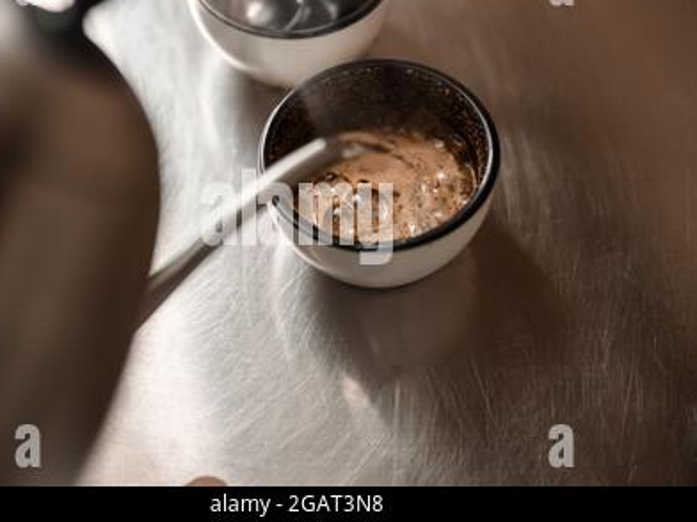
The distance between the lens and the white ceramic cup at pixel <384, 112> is 636 mm.
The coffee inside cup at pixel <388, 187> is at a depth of 627 mm.
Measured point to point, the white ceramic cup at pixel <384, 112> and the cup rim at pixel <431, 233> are 78 mm apart.
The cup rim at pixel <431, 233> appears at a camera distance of 578 mm.
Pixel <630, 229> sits 646 mm from the camera.
